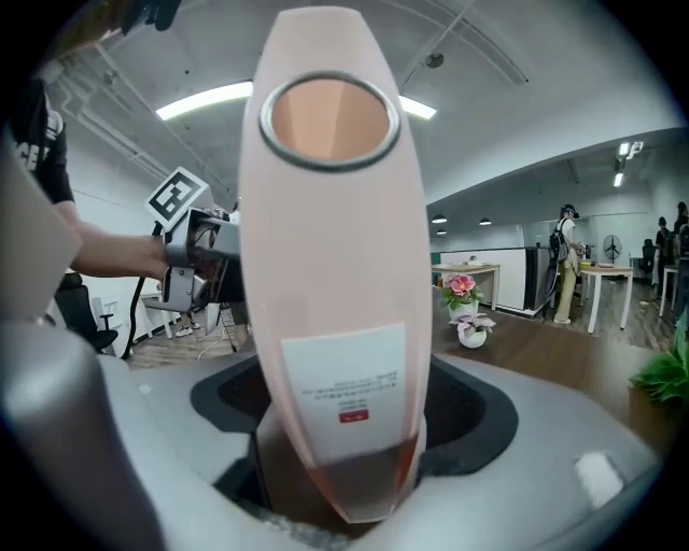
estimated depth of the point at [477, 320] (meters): 0.27
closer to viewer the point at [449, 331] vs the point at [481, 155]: point at [449, 331]
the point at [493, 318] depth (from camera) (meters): 0.39
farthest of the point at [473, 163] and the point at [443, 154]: point at [443, 154]
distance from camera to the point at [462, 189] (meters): 2.43
